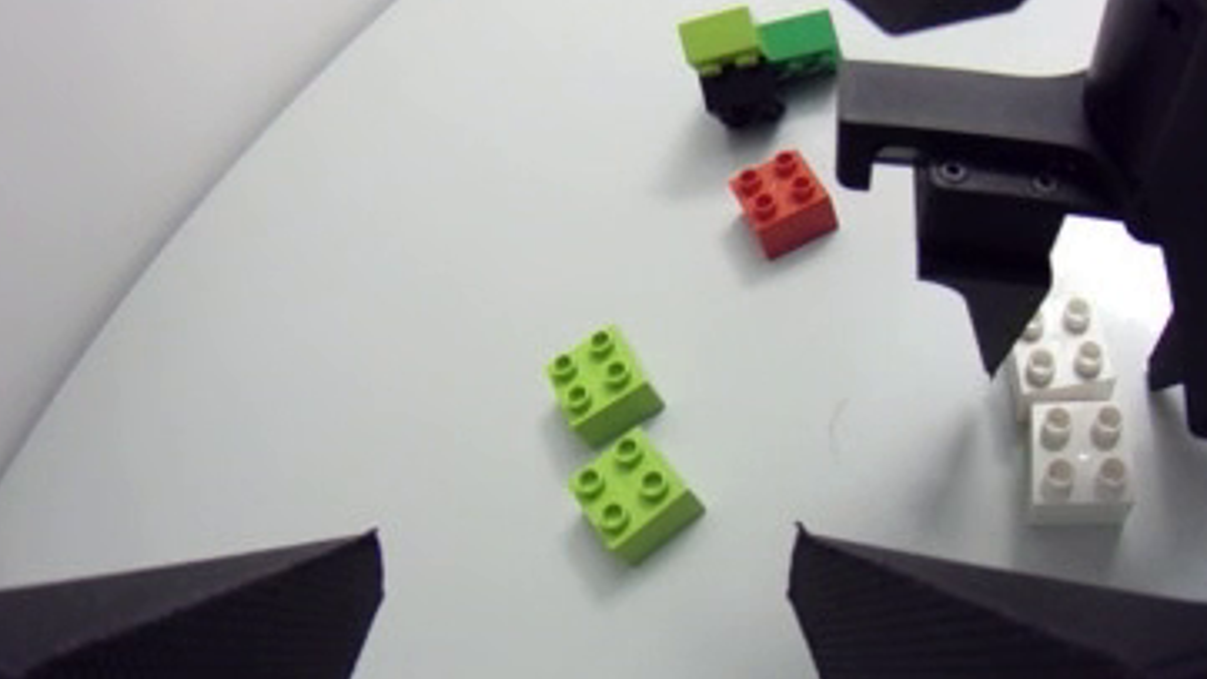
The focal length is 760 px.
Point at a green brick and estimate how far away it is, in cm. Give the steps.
Position in the image: (640, 506)
Edge pixels: (599, 454), (667, 541)
Span in the image = √((667 − 599)² + (541 − 454)²) = 110 px
True span ≈ 3.6 cm
Depth = focal length × true span ÷ span in the image = 760 × 3.6 ÷ 110 = 24.9 cm
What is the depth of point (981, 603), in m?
0.06
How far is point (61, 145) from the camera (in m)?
0.50
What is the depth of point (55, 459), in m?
0.50
